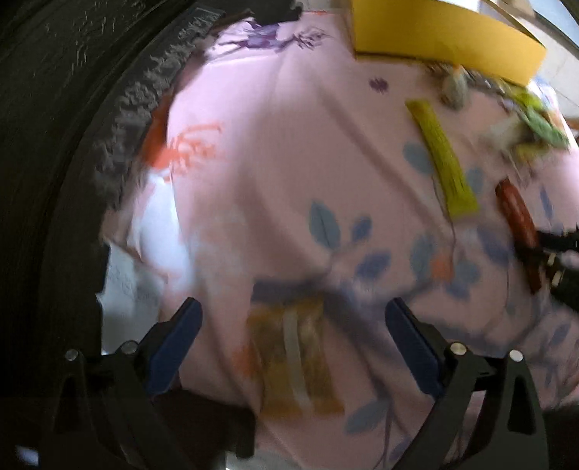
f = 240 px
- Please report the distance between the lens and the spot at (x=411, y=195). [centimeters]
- 19.3 cm
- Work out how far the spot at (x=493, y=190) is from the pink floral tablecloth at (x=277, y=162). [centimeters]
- 23.3 cm
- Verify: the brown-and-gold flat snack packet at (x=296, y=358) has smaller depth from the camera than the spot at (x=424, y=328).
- no
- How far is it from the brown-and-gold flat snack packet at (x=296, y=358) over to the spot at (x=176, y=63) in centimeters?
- 38.6 cm
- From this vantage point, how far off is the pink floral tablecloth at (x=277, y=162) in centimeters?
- 23.0 cm
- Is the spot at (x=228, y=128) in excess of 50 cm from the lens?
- no
